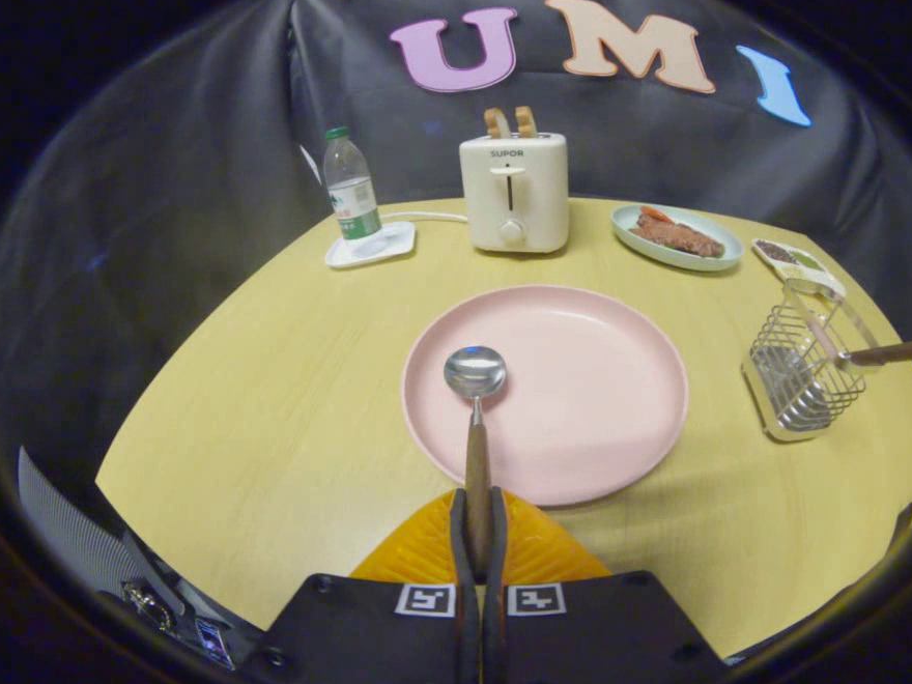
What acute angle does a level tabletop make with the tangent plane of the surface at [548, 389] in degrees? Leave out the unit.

1

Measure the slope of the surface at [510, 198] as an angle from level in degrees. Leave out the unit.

89

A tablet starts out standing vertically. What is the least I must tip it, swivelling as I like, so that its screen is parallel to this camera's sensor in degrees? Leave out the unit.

43

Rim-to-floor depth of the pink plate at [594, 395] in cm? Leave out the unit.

2.5

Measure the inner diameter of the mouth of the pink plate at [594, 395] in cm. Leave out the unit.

20.1

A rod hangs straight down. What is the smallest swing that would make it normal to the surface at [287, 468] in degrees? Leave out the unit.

0

